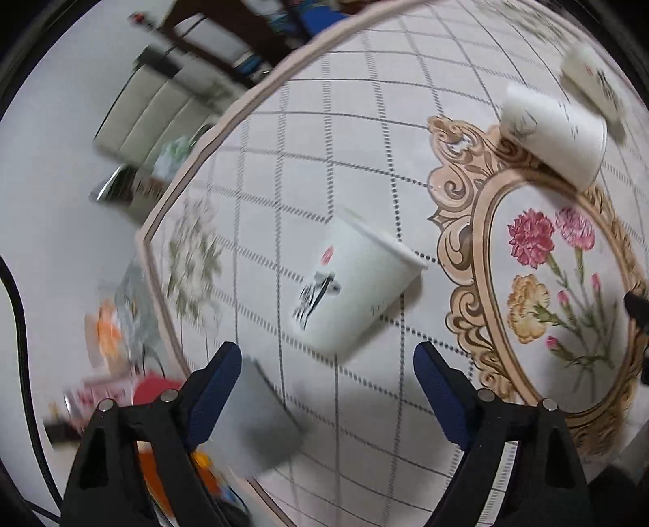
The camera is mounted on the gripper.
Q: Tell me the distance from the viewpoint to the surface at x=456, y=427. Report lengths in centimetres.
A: The depth is 6.6 centimetres.
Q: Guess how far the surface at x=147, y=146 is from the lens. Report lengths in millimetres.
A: Looks like 756 millimetres.
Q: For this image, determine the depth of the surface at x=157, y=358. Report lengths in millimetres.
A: The camera is 335 millimetres from the surface at x=157, y=358.
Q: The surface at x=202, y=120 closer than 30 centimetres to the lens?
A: no
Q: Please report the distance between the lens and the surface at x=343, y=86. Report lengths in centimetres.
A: Looks like 23.0 centimetres.
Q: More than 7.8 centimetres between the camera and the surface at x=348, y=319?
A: yes
